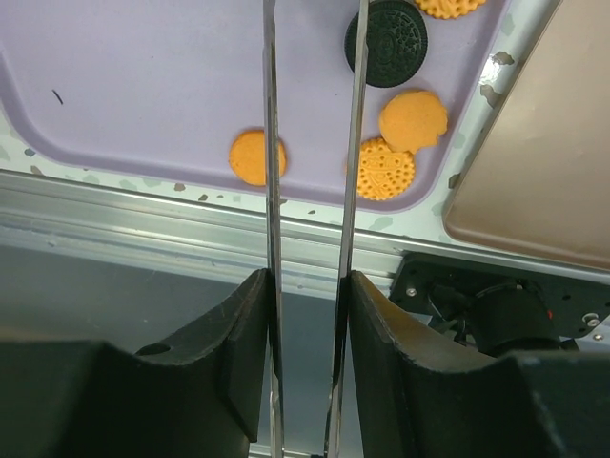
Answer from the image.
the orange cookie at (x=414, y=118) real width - 3.9 cm.
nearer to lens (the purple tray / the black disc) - The black disc.
